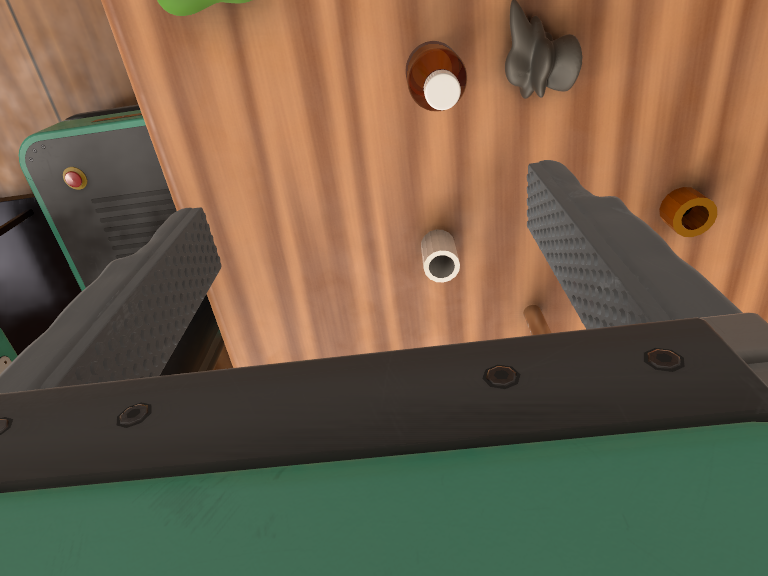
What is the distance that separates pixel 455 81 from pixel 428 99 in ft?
0.074

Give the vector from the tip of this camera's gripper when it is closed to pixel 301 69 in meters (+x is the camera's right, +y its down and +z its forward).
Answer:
(-0.069, -0.173, 0.291)

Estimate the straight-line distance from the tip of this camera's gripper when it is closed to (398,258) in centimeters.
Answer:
38.8

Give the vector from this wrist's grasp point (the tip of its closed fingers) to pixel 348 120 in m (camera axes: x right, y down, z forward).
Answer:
(-0.028, -0.134, 0.314)

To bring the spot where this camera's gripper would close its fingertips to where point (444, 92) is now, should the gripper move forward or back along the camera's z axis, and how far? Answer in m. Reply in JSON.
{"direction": "forward", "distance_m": 0.196}

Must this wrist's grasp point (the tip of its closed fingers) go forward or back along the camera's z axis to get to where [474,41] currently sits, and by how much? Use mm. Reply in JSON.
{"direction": "forward", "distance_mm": 279}

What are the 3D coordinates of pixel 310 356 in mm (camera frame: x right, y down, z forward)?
(-89, 83, 640)

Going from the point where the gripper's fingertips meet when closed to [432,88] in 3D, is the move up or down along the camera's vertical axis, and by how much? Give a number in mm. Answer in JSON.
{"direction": "up", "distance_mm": 119}

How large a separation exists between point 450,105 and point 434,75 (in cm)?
2.4

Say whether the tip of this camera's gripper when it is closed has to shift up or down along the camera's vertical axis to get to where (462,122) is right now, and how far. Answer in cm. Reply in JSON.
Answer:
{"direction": "up", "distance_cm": 13.2}

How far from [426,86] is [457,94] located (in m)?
0.023

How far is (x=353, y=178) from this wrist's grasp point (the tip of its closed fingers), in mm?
354

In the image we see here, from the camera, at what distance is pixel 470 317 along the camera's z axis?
60.9 cm

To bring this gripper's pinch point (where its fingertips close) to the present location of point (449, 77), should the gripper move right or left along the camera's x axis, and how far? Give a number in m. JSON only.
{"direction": "right", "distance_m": 0.053}

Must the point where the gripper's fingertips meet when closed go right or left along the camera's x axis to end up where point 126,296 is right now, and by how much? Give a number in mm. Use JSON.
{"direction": "left", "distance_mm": 58}

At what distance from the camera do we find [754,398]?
0.197 ft

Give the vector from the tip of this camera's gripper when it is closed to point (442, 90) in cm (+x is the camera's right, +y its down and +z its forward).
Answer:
(4.8, -11.8, 19.5)

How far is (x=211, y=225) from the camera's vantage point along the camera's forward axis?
553mm

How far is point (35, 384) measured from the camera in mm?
101

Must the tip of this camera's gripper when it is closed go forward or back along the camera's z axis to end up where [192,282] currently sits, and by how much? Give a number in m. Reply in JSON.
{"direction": "back", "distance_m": 0.019}
